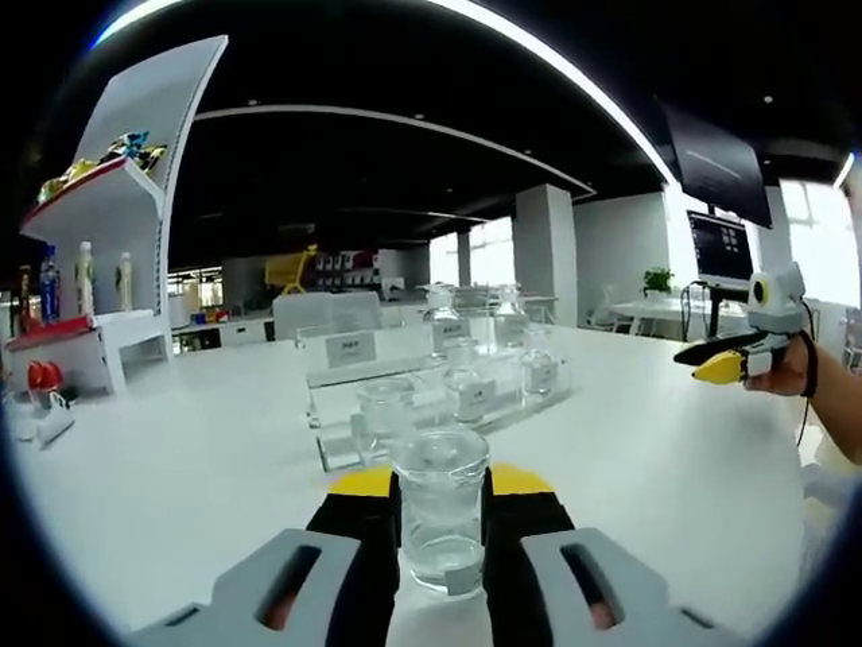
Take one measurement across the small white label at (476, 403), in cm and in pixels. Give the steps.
Physical span ≈ 3.7 cm
Endpoints: (476, 384), (476, 418)
Span in the image = 418 - 384 = 34 px
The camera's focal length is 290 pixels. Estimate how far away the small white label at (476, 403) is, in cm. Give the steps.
Distance from the camera = focal length × physical span / span in the image = 290 × 3.7 / 34 = 31.6 cm
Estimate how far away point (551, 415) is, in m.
0.308
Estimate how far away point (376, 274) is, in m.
5.587
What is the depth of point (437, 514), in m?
0.090
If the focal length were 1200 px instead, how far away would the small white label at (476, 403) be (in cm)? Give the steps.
Distance from the camera = focal length × physical span / span in the image = 1200 × 3.7 / 34 = 130.6 cm
